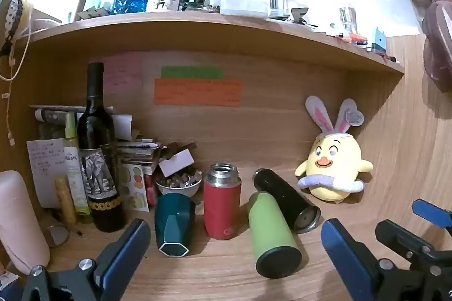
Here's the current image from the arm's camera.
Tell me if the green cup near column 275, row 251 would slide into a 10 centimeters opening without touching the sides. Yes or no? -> yes
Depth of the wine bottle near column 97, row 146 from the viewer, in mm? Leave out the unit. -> 270
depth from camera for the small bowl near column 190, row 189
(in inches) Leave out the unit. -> 16.9
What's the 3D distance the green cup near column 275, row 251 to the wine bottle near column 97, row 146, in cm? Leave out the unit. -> 30.6
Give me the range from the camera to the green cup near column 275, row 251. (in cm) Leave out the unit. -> 24.8
